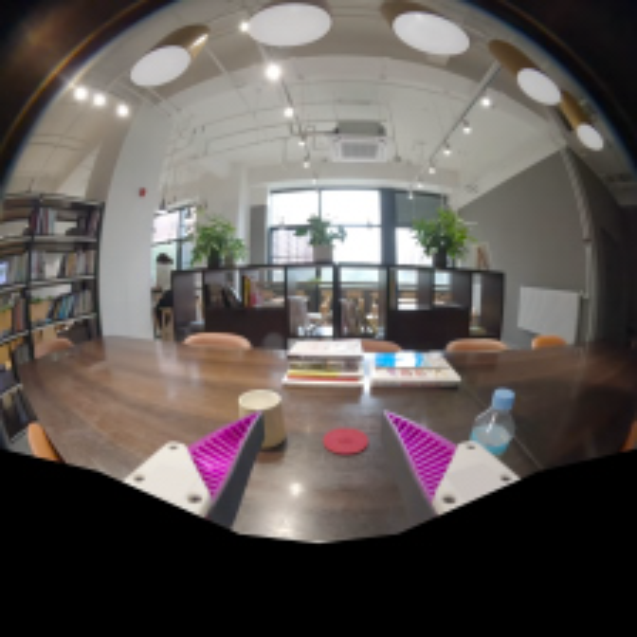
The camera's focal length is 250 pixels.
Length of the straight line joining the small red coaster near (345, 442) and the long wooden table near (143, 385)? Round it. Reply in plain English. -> About 2 feet, straight-line.
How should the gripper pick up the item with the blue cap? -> Grip it gently around its sides and keep it upright, so the thin plastic isn't crushed and nothing spills.
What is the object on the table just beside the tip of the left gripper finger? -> A beige cup
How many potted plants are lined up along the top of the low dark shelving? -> Three
